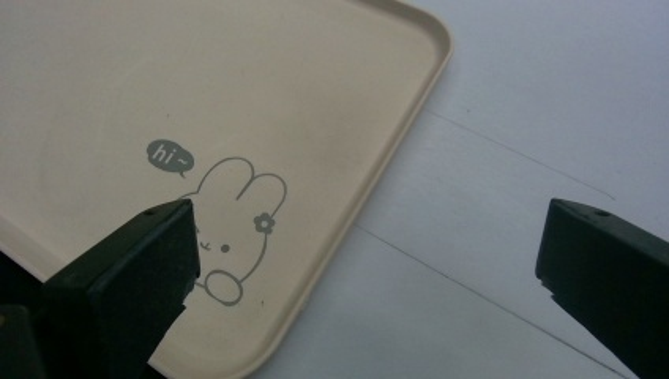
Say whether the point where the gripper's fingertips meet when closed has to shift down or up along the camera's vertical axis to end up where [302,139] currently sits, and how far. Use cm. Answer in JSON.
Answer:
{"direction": "up", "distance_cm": 4.0}

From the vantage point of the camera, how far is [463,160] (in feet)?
0.68

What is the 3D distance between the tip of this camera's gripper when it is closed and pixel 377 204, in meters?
0.09

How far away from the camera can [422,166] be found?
0.673 ft

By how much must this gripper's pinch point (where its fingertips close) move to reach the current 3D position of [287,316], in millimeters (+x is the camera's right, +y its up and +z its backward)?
(-31, -54, -56)

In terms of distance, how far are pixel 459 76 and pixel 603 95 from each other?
0.10 meters

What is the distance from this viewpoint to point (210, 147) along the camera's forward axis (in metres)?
0.21

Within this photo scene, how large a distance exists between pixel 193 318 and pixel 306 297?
0.193 feet

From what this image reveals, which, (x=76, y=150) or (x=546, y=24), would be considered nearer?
(x=76, y=150)

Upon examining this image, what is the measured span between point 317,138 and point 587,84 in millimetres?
186

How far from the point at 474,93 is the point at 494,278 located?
120 millimetres

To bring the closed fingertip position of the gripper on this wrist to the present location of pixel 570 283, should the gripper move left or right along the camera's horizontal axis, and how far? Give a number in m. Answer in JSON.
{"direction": "right", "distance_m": 0.051}

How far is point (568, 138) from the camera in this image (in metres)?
0.21

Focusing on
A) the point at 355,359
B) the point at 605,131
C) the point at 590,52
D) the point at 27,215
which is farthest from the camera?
the point at 590,52

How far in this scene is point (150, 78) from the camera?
0.23m

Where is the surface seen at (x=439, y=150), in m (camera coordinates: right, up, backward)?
(0.065, 0.024, -0.209)

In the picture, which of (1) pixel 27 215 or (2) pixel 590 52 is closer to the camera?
(1) pixel 27 215

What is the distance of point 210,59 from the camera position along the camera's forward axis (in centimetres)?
24.2

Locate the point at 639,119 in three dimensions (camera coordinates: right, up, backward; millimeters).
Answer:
(197, 46, -218)

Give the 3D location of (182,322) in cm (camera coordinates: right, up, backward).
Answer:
(-7.6, -6.7, -17.2)

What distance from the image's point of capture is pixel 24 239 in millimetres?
187

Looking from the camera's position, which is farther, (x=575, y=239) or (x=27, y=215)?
(x=27, y=215)

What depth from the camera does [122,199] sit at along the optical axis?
19.7cm

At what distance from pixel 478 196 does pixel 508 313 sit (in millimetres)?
64

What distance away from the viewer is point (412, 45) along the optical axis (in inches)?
9.40

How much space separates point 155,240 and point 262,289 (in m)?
0.12

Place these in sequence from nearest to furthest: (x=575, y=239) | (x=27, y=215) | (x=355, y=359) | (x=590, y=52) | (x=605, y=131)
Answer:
(x=575, y=239), (x=355, y=359), (x=27, y=215), (x=605, y=131), (x=590, y=52)
